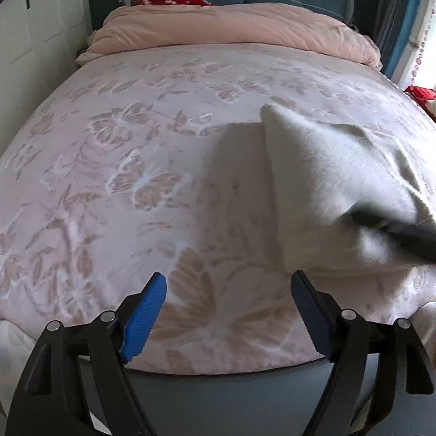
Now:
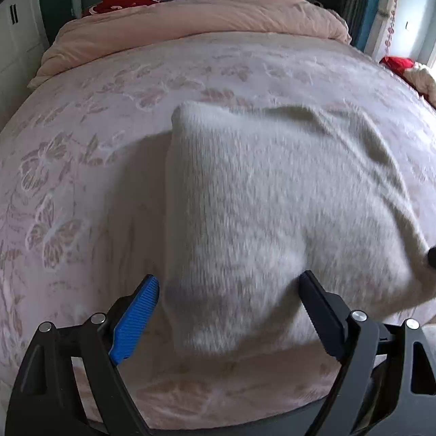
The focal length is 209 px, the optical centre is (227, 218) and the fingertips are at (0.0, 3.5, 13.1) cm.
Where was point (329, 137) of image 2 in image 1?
[374, 149]
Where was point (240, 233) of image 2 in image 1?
[338, 188]
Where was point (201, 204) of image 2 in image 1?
[311, 171]
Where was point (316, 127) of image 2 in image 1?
[366, 141]
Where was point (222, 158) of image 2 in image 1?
[320, 147]
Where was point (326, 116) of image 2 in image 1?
[372, 135]
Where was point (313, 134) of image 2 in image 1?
[364, 145]
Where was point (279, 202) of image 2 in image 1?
[354, 179]
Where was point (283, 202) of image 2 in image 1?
[356, 180]
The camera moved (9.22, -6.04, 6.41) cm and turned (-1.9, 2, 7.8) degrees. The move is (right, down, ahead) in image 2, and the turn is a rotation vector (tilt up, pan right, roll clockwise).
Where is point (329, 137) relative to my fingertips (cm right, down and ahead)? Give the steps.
In image 1: (374, 149)
Lens distortion: too large to triangulate
Estimated depth ≈ 17.9 cm
Right of the camera ≈ 10.2 cm
Down from the camera ≈ -8.0 cm
Offset = (right, down, depth) - fingertips = (10.2, -8.0, 17.9) - (0.0, 3.5, 13.1) = (10.2, -11.5, 4.8) cm
Between the fingers? no
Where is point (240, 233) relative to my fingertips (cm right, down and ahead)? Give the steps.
In image 1: (338, 188)
Lens distortion: too large to triangulate
Estimated depth ≈ 12.6 cm
Right of the camera = (x - centre x) × depth / focal length = (240 - 227) × 12.6 / 209 = 0.8 cm
Down from the camera = (y - centre y) × depth / focal length = (233 - 218) × 12.6 / 209 = 0.9 cm
Offset = (right, down, depth) - fingertips = (0.8, 0.9, 12.6) - (0.0, 3.5, 13.1) = (0.8, -2.6, -0.5) cm
Between the fingers? no
